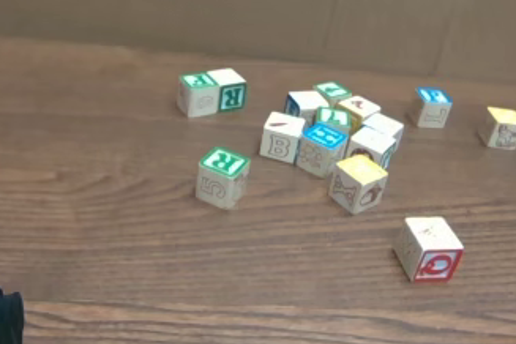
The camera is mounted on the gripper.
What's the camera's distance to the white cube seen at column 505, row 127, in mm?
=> 498 mm
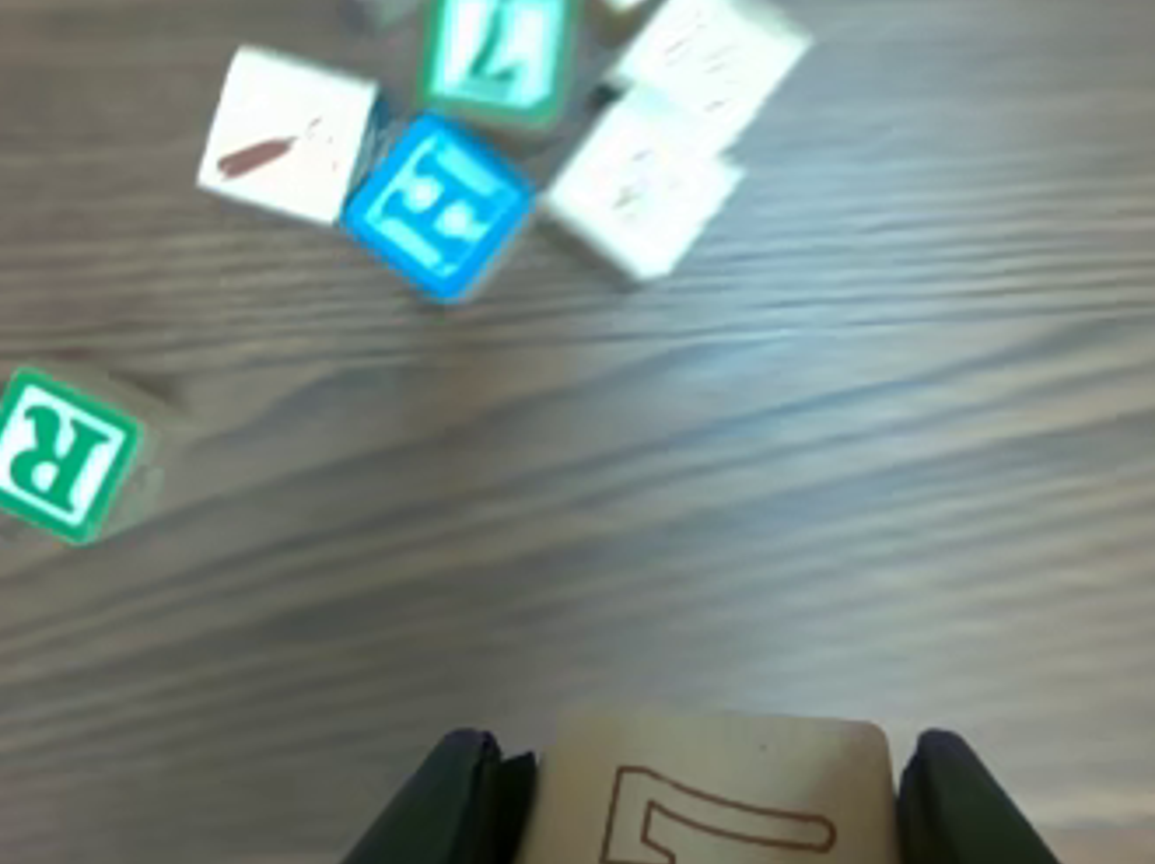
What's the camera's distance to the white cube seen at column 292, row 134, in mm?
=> 240 mm
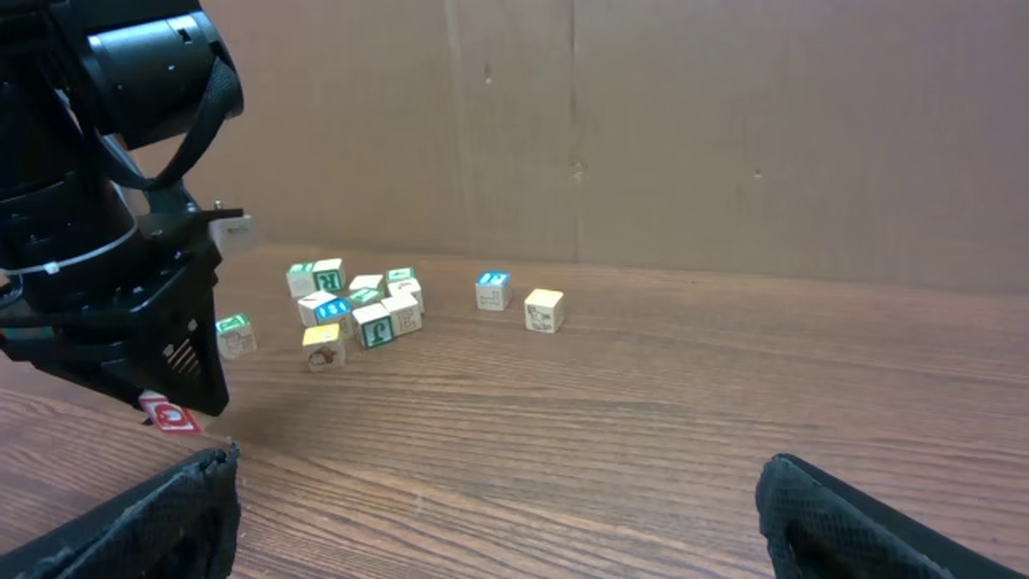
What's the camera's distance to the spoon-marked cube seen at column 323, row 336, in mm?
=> 466 mm
